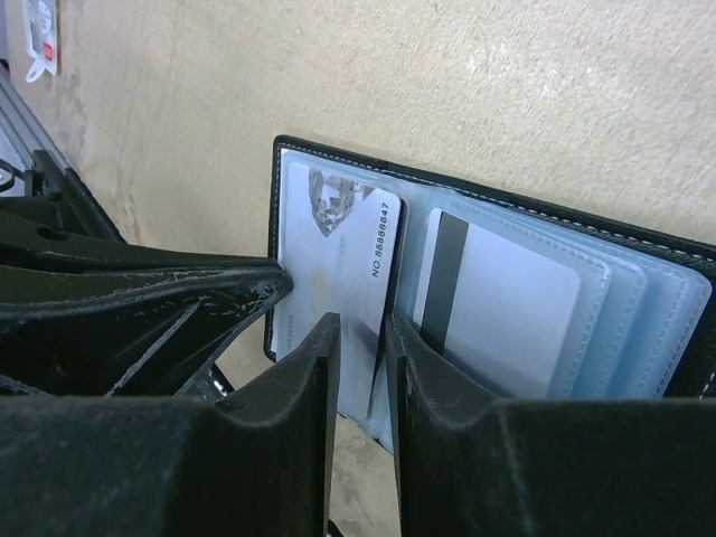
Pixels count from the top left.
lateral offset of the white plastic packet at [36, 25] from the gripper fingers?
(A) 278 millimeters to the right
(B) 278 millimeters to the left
B
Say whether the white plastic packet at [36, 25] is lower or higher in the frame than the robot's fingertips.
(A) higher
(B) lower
A
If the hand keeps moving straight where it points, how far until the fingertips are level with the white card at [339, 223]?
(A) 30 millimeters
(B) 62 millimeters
A
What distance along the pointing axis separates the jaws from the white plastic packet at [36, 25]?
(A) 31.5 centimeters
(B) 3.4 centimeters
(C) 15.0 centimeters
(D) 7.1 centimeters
A
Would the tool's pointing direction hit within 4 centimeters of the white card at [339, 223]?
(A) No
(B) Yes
B
